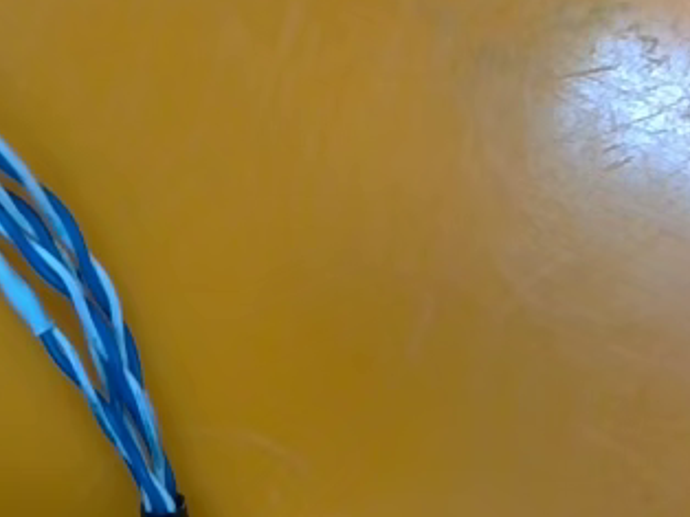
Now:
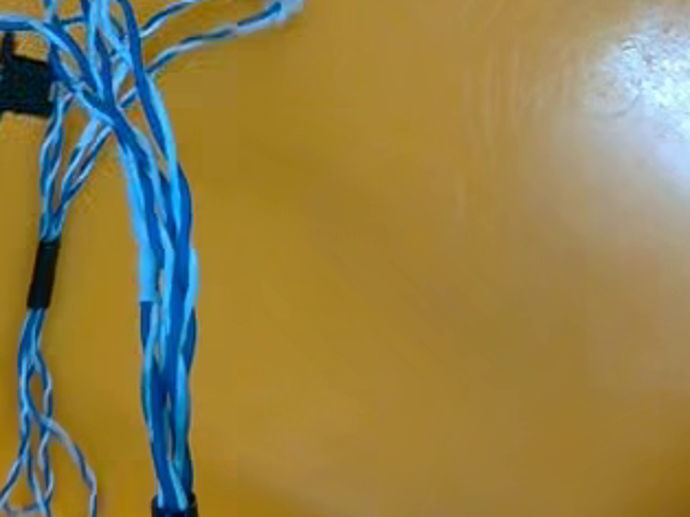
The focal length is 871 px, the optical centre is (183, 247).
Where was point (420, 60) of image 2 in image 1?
[189, 272]
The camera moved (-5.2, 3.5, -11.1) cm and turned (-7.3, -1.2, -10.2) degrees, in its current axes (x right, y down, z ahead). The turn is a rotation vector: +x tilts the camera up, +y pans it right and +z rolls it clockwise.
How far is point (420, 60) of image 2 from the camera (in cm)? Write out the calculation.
Match in image 1: (189, 272)
Lens distortion: small
With the camera's turn undone = (189, 272) rotated by (7.3, 1.2, 10.2) degrees = (213, 164)
Parallax in x = 213 - 420 = -207 px
Pixels from centre = 213 - 183 = 30 px
Depth = (focal length * move right - pixels from centre * move ahead) / parallax = (871 * (-5.2) - 30 * (-11.1)) / (-207) = (-4529.2 - (-333)) / (-207) = -4196.2 / (-207) = 20.3 cm
